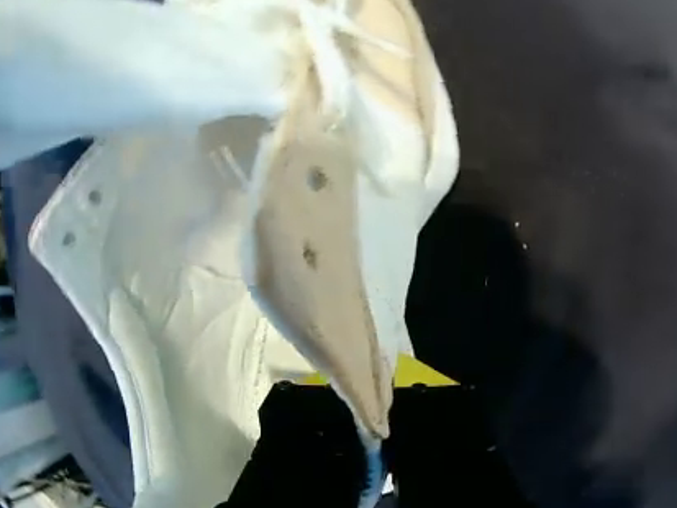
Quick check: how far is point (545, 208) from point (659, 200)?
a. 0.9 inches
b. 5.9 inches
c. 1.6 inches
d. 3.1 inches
d. 3.1 inches
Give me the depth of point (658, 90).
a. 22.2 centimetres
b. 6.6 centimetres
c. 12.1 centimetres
c. 12.1 centimetres
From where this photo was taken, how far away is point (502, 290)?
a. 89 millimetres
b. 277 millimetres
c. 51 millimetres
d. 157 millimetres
d. 157 millimetres
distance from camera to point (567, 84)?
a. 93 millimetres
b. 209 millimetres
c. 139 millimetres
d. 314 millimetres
c. 139 millimetres
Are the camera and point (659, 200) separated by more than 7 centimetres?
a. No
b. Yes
b. Yes
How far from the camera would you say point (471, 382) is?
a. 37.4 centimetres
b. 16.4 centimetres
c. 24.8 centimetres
b. 16.4 centimetres
